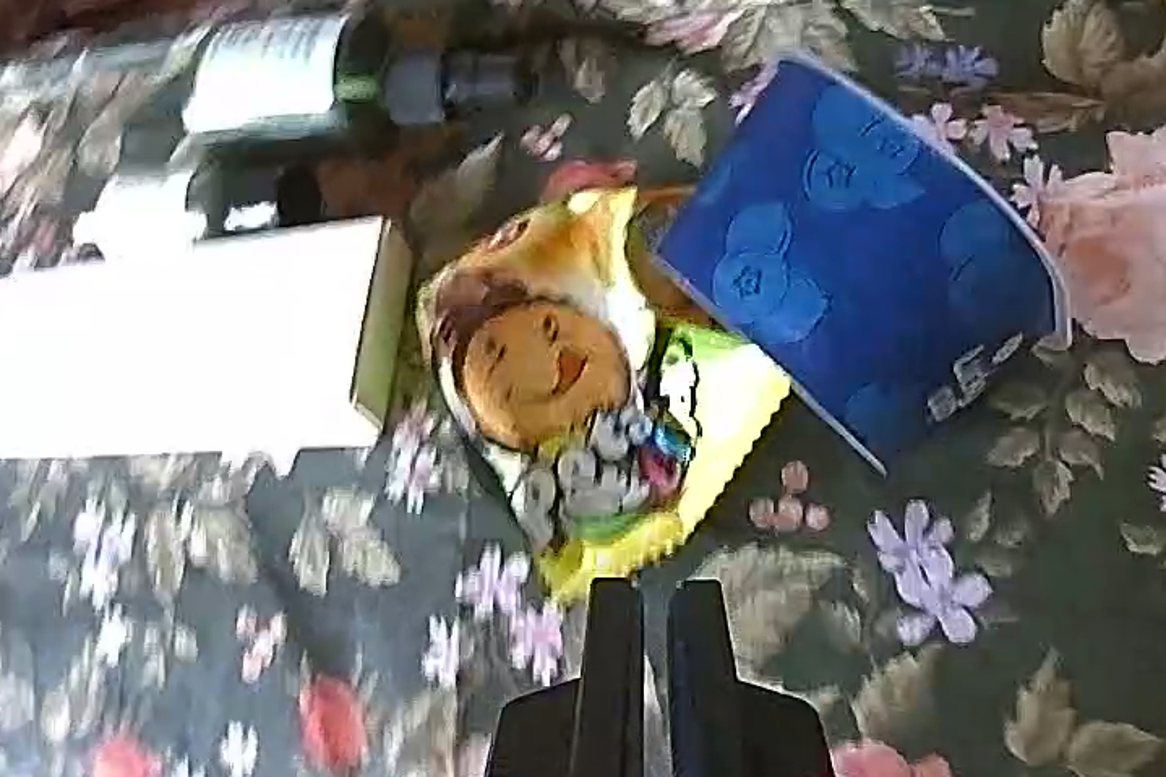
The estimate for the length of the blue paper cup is 0.060m.
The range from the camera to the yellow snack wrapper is 0.192m.
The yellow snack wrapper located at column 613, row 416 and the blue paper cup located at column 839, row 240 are 0.061m apart.
